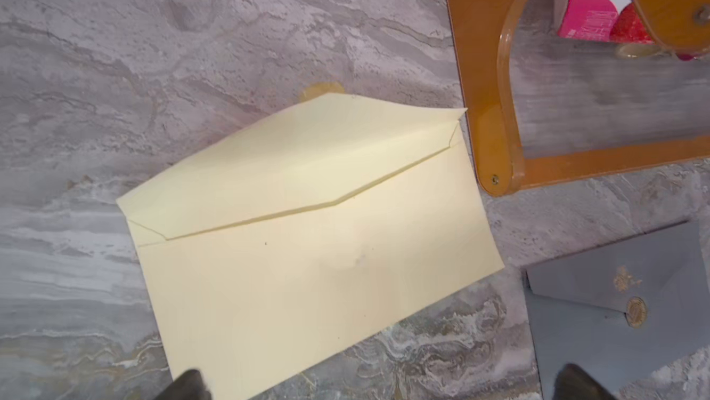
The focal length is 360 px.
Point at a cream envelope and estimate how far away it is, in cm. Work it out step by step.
Pixel: (317, 226)
Edge pixels: (154, 310), (466, 150)
Size in pixels = √((466 - 154)² + (310 - 150)²) = 351 px
True size ≈ 22.0 cm
Depth = focal length × true size / size in pixels = 360 × 22.0 / 351 = 22.6 cm
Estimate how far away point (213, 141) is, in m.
0.213
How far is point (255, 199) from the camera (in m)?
0.217
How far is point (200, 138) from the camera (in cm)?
21.0
